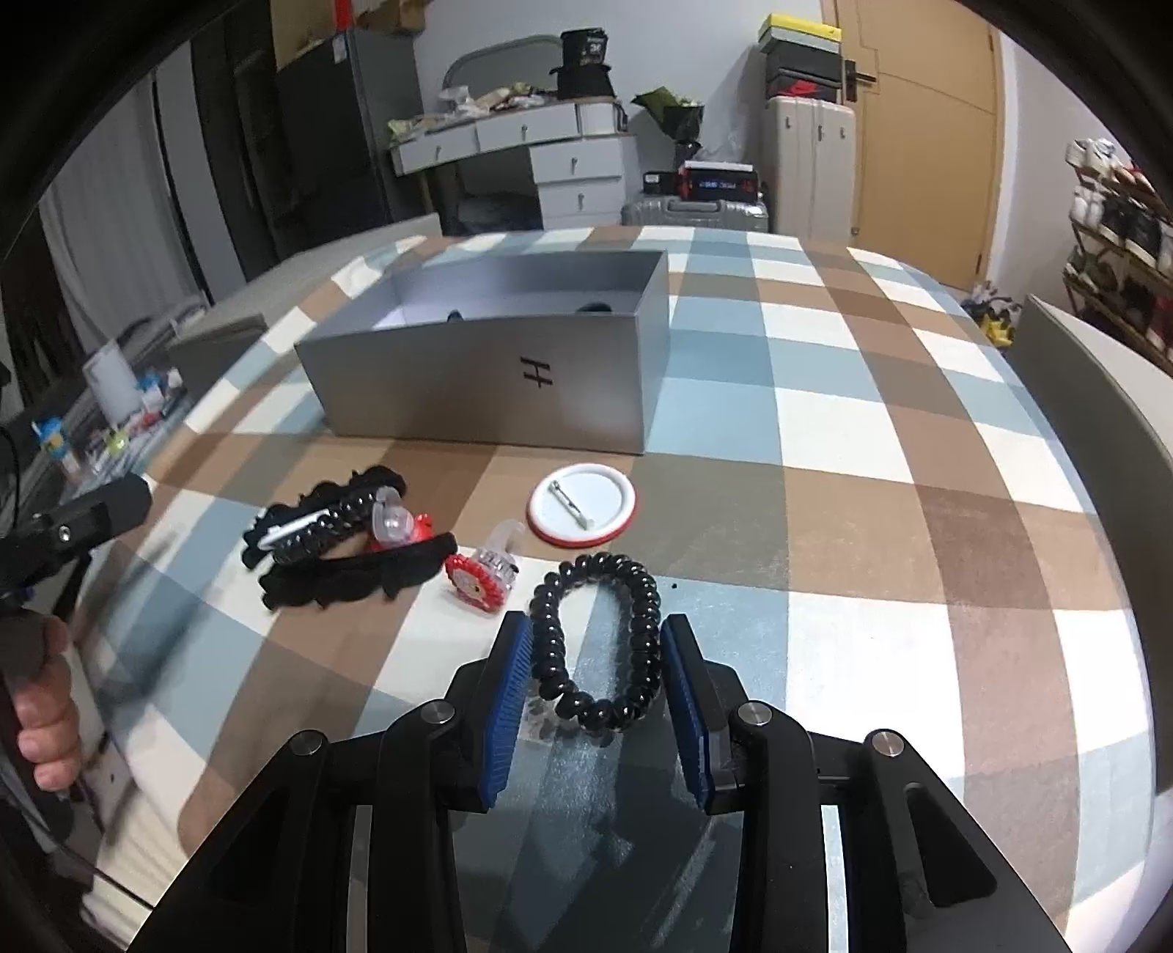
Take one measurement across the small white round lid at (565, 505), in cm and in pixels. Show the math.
Real size ≈ 4.1 cm
Opposite edges: (528, 505), (635, 505)
Size in the image = 635 - 528 = 107 px
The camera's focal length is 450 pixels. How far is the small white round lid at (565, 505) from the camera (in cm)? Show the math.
Depth = focal length * real size / size in the image = 450 * 4.1 / 107 = 17.2 cm
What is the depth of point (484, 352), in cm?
17.0
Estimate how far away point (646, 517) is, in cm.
16.8
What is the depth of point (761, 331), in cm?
26.6
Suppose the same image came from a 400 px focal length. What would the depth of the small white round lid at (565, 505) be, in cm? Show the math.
Depth = focal length * real size / size in the image = 400 * 4.1 / 107 = 15.3 cm
